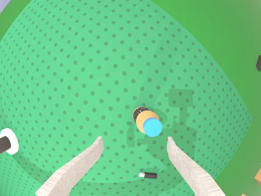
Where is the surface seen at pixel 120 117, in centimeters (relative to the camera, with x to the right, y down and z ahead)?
(-2.5, 4.7, 31.7)

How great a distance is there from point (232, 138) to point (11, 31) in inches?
35.73

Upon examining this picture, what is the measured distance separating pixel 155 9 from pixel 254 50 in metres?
1.831

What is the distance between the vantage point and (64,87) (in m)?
0.303

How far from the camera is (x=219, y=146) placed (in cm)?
34.8

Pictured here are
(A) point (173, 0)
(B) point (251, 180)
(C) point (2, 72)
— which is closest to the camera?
(C) point (2, 72)

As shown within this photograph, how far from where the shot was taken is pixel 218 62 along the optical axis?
1013mm

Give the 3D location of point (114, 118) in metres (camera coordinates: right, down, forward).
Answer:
(-0.041, 0.051, 0.316)

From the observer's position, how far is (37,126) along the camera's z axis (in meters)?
0.299

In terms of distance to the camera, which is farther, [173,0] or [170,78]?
[173,0]

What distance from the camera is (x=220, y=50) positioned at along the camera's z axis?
101.0cm

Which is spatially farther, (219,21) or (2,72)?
(219,21)

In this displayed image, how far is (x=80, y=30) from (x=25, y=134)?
353 mm

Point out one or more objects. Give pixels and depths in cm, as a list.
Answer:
- plug (148, 175): 31.7 cm
- bottle (147, 121): 19.9 cm

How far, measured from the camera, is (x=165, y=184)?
337 millimetres

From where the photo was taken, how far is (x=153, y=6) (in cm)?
31.1

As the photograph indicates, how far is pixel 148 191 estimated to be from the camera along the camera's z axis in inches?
13.13

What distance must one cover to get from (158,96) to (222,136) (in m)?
0.282
